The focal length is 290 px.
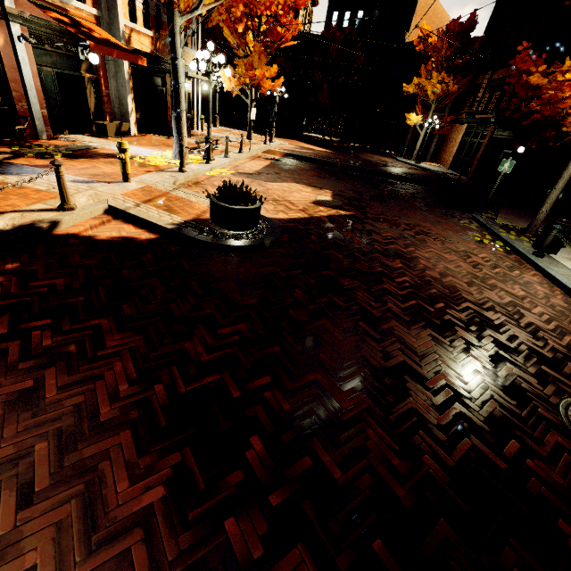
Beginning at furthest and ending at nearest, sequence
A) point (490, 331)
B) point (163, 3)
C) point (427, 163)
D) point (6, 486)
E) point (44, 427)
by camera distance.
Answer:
point (427, 163) > point (163, 3) > point (490, 331) > point (44, 427) > point (6, 486)

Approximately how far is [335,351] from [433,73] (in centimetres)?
2773

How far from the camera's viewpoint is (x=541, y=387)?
11.6 feet

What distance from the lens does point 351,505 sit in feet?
6.93

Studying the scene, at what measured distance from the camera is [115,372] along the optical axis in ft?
8.98

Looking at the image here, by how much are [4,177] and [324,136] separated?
3374cm

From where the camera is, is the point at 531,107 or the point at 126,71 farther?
the point at 126,71

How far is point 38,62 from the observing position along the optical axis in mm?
9602

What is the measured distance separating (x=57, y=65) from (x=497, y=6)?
31576 millimetres

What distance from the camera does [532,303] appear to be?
548 cm

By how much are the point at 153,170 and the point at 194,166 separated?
5.60ft

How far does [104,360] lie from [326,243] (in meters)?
4.80

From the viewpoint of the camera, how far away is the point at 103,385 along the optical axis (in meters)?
2.60

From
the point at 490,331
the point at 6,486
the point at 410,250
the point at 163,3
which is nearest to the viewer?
the point at 6,486

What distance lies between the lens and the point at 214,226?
19.2 feet

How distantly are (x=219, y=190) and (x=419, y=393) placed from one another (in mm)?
4800

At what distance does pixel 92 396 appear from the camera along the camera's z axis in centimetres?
250

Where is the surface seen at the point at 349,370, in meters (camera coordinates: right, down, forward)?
(0.73, 0.97, 3.25)

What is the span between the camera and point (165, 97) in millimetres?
15711

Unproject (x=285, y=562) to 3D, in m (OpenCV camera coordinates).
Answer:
(0.00, 1.74, 1.79)

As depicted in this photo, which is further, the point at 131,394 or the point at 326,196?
the point at 326,196

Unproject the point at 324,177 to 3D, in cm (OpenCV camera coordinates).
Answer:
(177, -491, 1305)

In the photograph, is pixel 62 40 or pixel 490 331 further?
pixel 62 40
